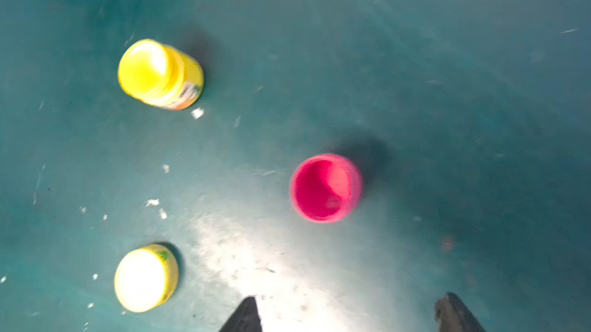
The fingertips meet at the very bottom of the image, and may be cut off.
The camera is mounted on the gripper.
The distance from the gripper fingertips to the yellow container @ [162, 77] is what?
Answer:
about 15.6 cm
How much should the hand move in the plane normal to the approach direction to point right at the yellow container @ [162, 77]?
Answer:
10.3 cm to the left / 3.5 cm up
